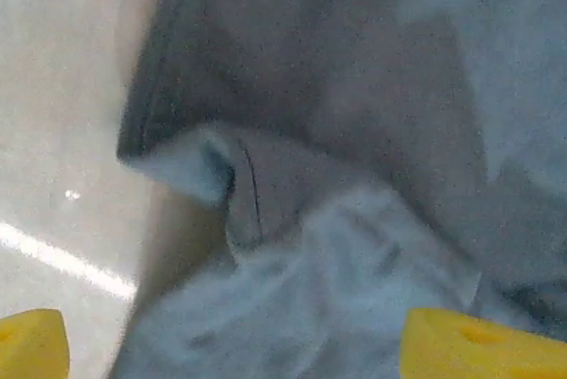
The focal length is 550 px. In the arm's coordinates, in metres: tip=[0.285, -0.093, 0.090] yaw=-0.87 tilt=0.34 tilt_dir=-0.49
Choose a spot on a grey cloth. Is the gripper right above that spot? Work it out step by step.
Grey cloth: at (412, 62)
Going straight down, the gripper lands at: (156, 184)
Error right in the picture ≈ 0.082 m
Error up in the picture ≈ 0.028 m
Picture right, in the arm's axes = (cos(yaw), sin(yaw)) = (cos(-0.87), sin(-0.87)) = (0.645, -0.764)
Picture up, in the arm's axes = (-sin(yaw), cos(yaw)) = (0.764, 0.645)
Move = error right × picture right + error up × picture up = 0.082 × (0.645, -0.764) + 0.028 × (0.764, 0.645) = (0.074, -0.045) m
Target = tip + move = (0.285, -0.093) + (0.074, -0.045) = (0.359, -0.138) m
Length of the move = √(0.074² + (-0.045)²) = 0.087 m
Lined up (within 0.02 m)? 0.087 ≥ 0.02, so no
